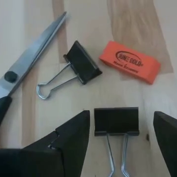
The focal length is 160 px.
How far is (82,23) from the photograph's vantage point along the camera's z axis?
0.16 m

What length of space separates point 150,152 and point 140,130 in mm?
18

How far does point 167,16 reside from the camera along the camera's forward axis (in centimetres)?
14.5

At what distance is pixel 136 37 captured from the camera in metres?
0.14

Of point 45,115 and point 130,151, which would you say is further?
point 45,115

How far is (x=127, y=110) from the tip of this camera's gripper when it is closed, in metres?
0.01

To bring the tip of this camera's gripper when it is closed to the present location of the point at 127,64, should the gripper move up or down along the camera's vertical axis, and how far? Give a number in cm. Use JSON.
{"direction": "up", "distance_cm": 3.9}

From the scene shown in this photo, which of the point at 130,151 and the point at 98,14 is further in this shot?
the point at 98,14

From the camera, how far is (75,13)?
0.536 ft

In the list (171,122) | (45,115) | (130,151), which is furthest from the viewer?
(45,115)

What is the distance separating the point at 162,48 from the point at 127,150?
9.4cm

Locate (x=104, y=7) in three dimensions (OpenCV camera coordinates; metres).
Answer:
(0.016, -0.081, 0.160)

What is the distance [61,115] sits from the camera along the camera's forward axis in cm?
13.6

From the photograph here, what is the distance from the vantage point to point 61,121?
0.13 metres

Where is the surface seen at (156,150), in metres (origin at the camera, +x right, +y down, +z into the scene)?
(0.051, 0.047, 0.115)

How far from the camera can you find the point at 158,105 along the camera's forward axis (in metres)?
0.12

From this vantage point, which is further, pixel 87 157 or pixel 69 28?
pixel 69 28

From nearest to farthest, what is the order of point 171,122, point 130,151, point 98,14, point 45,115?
point 171,122
point 130,151
point 45,115
point 98,14

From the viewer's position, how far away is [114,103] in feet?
0.43

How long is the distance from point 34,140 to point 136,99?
0.09 m

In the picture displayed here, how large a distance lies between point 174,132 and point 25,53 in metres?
0.14

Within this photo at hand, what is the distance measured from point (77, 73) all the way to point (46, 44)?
0.05 metres

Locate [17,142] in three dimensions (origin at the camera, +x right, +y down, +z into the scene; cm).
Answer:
(-5.6, 4.4, 13.6)

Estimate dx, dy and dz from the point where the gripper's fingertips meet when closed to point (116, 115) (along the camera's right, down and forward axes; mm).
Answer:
(-3, 1, 9)

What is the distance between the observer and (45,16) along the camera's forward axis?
0.17m

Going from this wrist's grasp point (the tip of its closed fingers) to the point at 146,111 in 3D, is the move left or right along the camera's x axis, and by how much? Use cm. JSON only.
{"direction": "right", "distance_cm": 2.3}

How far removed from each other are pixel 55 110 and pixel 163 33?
0.390 ft
